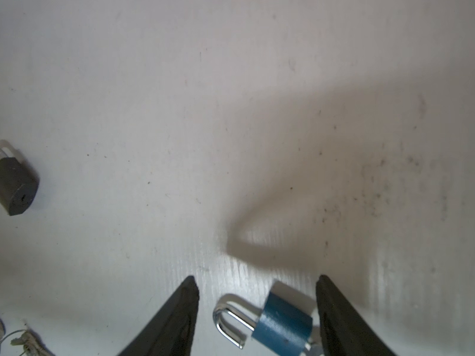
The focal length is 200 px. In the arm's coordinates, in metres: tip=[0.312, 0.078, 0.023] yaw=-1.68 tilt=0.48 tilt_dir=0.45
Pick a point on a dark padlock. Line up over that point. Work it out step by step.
Dark padlock: pixel (21, 182)
Where the gripper would land: (262, 269)
Gap right in the picture: about -0.176 m
Gap up in the picture: about 0.041 m
Picture right, in the arm's axes = (cos(yaw), sin(yaw)) = (cos(-1.68), sin(-1.68)) = (-0.109, -0.994)
Picture up, in the arm's axes = (-sin(yaw), cos(yaw)) = (0.994, -0.109)
Move = gap right * picture right + gap up * picture up = -0.176 * (-0.109, -0.994) + 0.041 * (0.994, -0.109) = (0.060, 0.170) m
Target = tip + move = (0.312, 0.078) + (0.060, 0.170) = (0.372, 0.248) m
Distance to move = sqrt(0.060^2 + 0.170^2) = 0.180 m
Lined up before moving (within 0.02 m)? 0.180 >= 0.02, so no
